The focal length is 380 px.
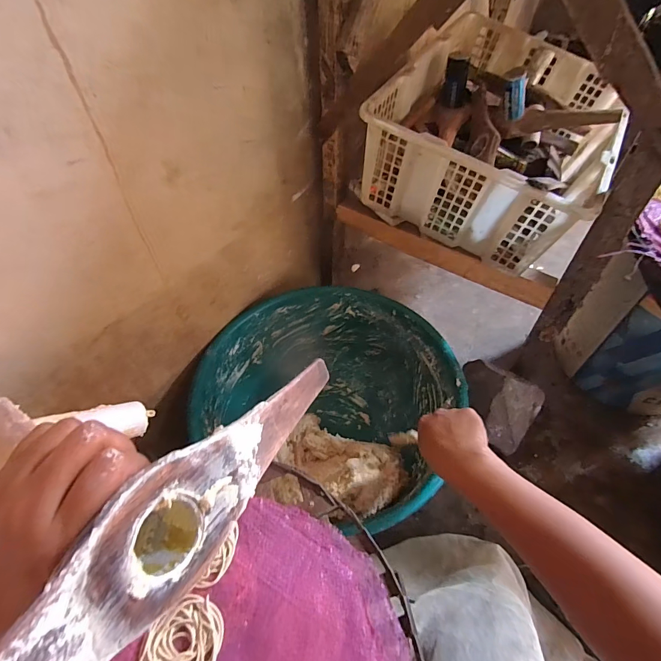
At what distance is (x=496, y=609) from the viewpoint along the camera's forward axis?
16.86 inches

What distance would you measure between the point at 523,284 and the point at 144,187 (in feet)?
1.93

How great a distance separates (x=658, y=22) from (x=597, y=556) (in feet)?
5.77

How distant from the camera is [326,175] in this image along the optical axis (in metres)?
0.72

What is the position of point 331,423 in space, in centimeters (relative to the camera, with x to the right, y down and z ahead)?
(0.3, 18.5, 74.9)

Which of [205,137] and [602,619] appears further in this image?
[205,137]

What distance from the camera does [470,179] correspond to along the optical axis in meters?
0.53

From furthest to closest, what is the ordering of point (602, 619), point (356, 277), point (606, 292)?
point (356, 277), point (606, 292), point (602, 619)

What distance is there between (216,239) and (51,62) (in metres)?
0.28

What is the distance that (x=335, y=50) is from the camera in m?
0.57

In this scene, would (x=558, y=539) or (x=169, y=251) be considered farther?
(x=169, y=251)

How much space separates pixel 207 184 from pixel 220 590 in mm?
487

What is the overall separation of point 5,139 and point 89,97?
0.09 metres

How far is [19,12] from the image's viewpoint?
31.3cm

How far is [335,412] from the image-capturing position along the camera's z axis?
2.522 ft

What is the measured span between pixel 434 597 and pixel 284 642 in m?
0.21

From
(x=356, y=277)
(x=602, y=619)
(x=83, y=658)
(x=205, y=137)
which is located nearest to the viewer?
(x=83, y=658)

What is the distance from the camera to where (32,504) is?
0.17m

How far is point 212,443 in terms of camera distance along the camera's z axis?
21.4 centimetres

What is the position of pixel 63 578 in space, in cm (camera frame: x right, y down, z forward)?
(-10.2, 9.5, 14.8)

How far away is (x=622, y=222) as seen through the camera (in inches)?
19.21

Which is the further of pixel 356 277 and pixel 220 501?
pixel 356 277

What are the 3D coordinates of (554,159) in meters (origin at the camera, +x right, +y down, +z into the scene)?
(0.403, -0.306, 0.668)
